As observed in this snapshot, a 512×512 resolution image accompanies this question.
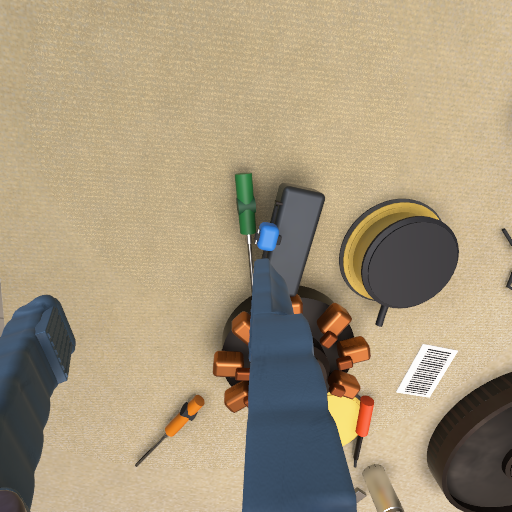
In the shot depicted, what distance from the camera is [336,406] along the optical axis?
0.610 meters

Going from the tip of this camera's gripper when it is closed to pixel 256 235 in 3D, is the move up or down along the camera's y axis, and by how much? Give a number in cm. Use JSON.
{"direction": "up", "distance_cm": 4.6}

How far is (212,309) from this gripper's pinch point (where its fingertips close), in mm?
340

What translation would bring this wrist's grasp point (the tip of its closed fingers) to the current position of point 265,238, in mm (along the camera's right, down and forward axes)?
(12, -42, 183)

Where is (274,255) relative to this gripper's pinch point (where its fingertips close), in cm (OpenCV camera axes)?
(2.6, -2.0, 21.4)

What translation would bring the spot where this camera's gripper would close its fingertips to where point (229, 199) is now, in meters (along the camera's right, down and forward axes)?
(-0.042, -0.107, 0.255)

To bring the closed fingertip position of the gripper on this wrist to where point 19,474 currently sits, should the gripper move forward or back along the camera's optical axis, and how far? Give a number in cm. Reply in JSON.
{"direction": "back", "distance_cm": 10.2}

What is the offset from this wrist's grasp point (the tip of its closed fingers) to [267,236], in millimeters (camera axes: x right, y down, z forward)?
(14, -44, 182)

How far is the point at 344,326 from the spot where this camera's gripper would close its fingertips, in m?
0.306

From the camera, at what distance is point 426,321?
56.6 cm

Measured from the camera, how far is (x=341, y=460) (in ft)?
0.198

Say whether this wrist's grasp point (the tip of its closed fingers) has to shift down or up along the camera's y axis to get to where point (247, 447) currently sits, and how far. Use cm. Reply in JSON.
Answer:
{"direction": "down", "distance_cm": 2.5}

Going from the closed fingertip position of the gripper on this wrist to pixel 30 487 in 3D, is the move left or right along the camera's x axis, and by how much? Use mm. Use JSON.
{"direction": "left", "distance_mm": 74}

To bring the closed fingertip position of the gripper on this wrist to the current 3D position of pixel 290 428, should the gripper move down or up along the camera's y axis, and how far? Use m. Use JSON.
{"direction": "down", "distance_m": 0.022}

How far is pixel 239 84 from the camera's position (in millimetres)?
393

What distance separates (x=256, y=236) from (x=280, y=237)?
0.032 meters

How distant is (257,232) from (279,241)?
0.105 ft

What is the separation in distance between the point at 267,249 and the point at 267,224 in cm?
3.3

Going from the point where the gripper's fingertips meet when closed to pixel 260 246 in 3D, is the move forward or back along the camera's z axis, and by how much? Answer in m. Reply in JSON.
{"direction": "forward", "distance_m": 0.188}

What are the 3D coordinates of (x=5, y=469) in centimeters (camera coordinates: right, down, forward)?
(-7.4, 6.3, 8.5)
